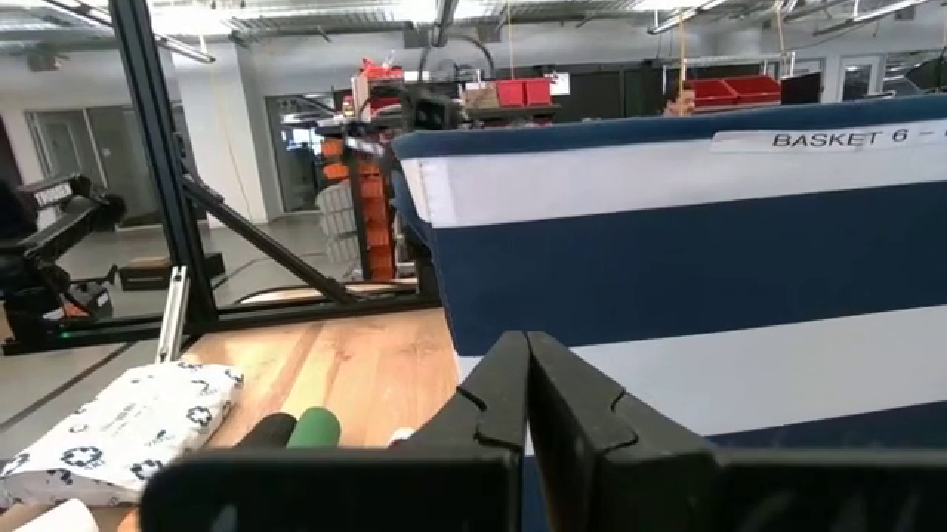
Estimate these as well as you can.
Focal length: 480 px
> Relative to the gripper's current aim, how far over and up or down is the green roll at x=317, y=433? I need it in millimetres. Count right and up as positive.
-141, -210
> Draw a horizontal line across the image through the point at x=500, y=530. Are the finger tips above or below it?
above
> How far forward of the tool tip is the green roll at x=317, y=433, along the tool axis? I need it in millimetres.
223
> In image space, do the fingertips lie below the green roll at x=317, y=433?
no
